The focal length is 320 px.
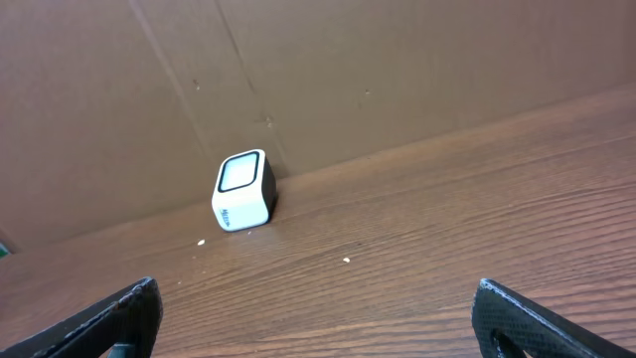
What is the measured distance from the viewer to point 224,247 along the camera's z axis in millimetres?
505

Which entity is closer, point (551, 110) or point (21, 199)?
point (551, 110)

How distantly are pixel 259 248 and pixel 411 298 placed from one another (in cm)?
23.7

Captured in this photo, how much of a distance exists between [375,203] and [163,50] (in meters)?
0.462

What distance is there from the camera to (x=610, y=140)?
0.415 metres

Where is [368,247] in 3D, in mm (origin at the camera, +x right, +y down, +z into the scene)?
(65, 85, 391)

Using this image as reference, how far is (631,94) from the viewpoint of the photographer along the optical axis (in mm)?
496

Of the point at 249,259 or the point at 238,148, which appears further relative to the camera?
the point at 238,148

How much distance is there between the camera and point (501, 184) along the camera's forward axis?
41.1 centimetres

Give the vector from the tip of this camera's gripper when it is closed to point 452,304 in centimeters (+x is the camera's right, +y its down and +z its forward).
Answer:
(12.3, 7.9, 19.1)

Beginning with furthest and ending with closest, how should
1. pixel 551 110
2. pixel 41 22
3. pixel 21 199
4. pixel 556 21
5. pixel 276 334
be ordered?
pixel 21 199, pixel 41 22, pixel 551 110, pixel 556 21, pixel 276 334

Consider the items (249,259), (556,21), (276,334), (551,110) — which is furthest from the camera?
(551,110)

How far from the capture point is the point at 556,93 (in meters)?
0.549

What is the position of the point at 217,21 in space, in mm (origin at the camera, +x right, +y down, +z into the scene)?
(-167, -267, 548)

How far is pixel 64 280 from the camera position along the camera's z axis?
591 millimetres

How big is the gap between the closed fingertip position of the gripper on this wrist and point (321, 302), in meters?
0.264

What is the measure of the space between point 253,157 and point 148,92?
0.255 metres

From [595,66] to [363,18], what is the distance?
0.391 meters

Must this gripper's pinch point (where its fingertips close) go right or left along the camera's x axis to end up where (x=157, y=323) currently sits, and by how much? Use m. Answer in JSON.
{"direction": "left", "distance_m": 0.047}

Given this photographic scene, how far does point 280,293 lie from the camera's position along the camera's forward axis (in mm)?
371

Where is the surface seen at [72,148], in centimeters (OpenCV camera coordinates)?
(-52.6, -6.2, 69.1)

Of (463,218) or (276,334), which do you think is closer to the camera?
(276,334)

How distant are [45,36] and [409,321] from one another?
30.00 inches

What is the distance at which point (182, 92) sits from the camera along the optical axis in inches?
24.07

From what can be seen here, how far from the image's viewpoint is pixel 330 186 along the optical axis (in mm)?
566

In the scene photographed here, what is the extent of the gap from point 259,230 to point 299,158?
0.190 m

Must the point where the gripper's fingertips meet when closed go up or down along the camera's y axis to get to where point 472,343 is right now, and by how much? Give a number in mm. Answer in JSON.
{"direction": "down", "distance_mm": 96}
